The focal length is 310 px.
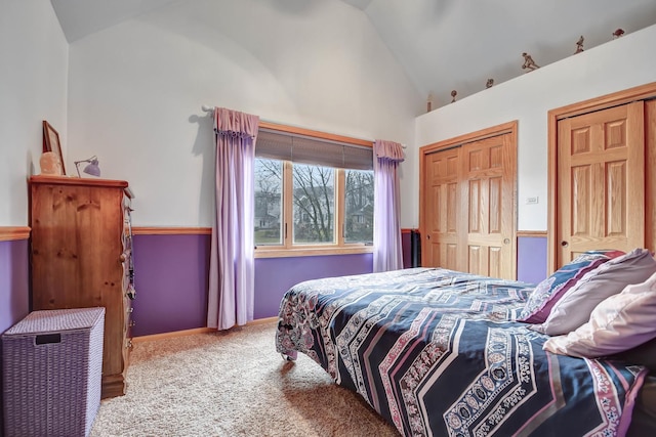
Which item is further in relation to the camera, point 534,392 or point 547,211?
point 547,211

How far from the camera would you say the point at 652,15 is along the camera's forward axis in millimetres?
2488

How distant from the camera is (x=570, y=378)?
34.5 inches

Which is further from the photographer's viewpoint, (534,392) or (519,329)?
(519,329)

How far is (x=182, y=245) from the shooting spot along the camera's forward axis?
2869 mm

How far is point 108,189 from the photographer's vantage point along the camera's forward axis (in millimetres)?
1852

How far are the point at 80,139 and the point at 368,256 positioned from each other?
10.3ft

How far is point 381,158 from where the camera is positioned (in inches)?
154

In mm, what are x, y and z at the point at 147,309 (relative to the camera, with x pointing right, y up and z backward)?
(-1599, -806, -2730)

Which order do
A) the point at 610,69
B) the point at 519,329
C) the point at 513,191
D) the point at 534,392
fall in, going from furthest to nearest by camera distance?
the point at 513,191 → the point at 610,69 → the point at 519,329 → the point at 534,392

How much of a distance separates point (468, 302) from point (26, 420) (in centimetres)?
219

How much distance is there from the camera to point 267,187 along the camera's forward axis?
133 inches

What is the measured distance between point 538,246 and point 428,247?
1375 millimetres

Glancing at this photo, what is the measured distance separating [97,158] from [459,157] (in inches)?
148

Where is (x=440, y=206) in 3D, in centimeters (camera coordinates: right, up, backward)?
(148, 16, -408)

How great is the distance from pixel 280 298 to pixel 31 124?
2434 mm

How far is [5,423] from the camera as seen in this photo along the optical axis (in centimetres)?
139

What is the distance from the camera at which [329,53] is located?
3639mm

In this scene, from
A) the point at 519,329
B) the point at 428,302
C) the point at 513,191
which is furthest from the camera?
the point at 513,191

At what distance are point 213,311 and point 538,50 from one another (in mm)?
4152

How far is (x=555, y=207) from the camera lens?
2.91 m

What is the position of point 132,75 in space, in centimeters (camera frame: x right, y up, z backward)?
(-170, 125, -270)

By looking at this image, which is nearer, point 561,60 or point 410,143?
point 561,60
